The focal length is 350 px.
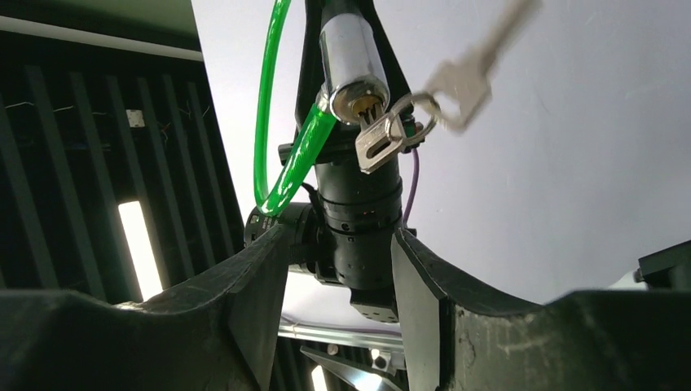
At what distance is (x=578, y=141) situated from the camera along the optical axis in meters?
0.521

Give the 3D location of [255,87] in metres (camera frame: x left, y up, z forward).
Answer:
(0.212, 0.251, 0.809)

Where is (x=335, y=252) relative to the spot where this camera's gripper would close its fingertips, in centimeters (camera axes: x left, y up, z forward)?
(0.6, -2.3, 10.5)

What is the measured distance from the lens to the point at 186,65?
1947 millimetres

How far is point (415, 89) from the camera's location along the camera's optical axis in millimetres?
626

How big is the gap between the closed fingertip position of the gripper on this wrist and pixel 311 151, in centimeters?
4.8

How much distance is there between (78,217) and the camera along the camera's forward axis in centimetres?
154.4

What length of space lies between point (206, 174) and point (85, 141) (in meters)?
0.596

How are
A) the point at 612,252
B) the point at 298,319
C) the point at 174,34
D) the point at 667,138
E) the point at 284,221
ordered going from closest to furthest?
the point at 284,221 → the point at 667,138 → the point at 612,252 → the point at 298,319 → the point at 174,34

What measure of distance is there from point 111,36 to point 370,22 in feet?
6.329

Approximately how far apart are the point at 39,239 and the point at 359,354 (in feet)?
4.767

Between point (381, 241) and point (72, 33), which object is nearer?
point (381, 241)

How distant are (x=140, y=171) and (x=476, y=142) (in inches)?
66.87

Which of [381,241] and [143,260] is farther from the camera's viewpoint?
[143,260]

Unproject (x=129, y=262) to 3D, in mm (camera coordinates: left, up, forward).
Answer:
(1059, -321, 1694)

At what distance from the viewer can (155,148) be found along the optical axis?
1.795m

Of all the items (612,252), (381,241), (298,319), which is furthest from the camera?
(298,319)

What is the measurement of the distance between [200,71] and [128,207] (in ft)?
2.809

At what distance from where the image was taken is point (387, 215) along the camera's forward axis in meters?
0.233

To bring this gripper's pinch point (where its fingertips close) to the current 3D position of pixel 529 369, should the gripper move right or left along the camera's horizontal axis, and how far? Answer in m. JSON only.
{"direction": "right", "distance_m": 0.027}

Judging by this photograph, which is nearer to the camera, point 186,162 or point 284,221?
point 284,221

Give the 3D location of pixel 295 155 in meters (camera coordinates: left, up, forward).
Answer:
(0.027, 0.022, 0.184)

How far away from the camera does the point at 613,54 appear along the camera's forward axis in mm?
480

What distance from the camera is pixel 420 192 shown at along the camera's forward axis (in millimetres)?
662

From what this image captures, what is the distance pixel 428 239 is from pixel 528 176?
8.23 inches

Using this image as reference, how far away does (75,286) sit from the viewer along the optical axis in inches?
59.54

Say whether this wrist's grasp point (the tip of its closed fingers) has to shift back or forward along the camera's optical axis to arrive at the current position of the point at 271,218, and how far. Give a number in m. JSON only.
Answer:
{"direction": "forward", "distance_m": 0.114}
